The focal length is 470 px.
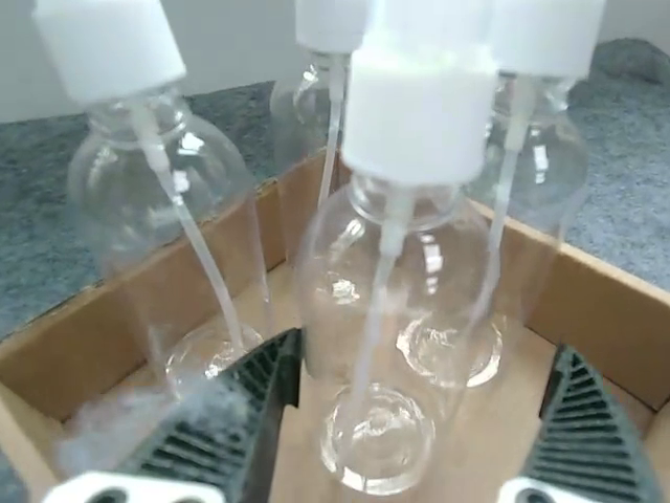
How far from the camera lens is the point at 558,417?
0.298 feet

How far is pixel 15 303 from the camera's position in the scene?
19.1 centimetres

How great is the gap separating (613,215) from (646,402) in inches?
4.24

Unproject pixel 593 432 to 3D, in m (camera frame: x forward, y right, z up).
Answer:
(0.086, 0.044, -0.032)

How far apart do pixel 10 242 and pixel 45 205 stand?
2.7cm

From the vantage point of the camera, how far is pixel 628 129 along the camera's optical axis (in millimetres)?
296

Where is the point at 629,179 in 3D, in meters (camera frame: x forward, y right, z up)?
(0.257, 0.153, 0.039)

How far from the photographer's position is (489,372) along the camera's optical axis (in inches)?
6.66

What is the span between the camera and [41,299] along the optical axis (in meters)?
0.19

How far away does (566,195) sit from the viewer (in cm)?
11.6

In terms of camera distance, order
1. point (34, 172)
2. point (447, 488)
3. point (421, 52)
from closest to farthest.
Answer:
1. point (421, 52)
2. point (447, 488)
3. point (34, 172)

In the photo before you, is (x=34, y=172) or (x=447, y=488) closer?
(x=447, y=488)

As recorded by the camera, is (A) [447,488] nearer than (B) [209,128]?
No

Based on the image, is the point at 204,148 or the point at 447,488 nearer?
the point at 204,148

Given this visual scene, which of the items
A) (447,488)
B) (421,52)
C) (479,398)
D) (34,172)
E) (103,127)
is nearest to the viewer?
(421,52)

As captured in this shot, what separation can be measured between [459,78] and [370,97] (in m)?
0.01

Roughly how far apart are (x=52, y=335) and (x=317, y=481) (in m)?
0.09

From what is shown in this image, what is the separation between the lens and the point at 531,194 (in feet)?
0.37

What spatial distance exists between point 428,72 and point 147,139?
60 mm

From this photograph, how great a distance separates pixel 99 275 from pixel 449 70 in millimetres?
186

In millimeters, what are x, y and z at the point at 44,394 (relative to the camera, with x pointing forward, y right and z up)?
(142, -91, -43)

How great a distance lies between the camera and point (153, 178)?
0.10 meters

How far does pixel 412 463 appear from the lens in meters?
0.15
